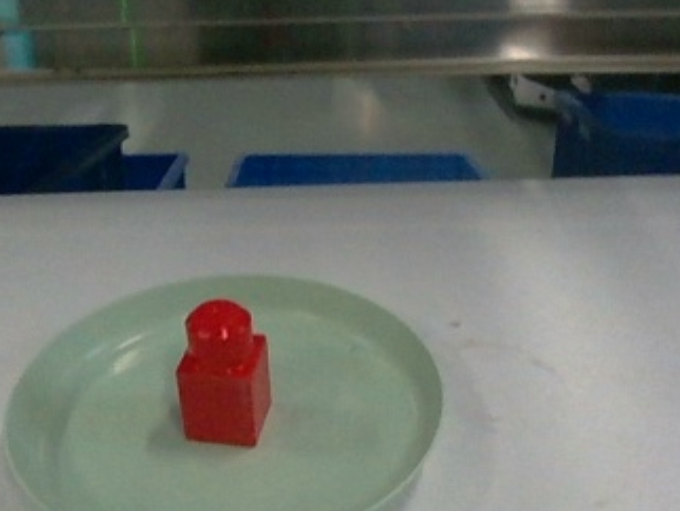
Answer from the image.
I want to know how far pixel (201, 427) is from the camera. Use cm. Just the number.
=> 34.4
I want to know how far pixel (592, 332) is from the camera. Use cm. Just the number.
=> 42.7
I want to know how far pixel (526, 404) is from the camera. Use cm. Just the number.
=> 37.5
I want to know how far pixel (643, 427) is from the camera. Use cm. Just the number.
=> 36.3
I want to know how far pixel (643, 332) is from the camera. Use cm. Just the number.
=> 42.8
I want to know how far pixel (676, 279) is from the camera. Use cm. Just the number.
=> 47.5
